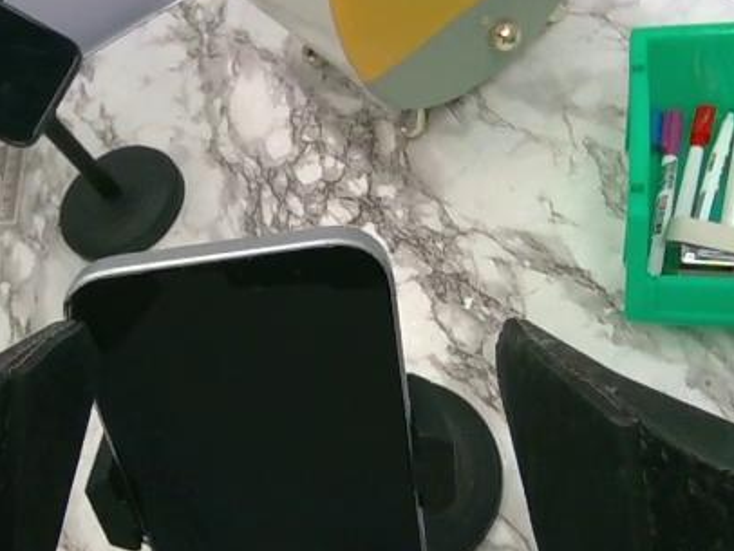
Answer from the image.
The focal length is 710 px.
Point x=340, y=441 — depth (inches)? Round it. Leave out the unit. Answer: 6
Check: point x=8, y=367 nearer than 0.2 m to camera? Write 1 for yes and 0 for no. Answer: 1
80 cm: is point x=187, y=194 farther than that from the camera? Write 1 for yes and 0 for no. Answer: 0
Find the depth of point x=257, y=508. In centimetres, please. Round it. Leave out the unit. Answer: 17
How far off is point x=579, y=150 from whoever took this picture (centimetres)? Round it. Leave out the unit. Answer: 51
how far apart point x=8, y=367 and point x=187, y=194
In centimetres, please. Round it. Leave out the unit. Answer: 49
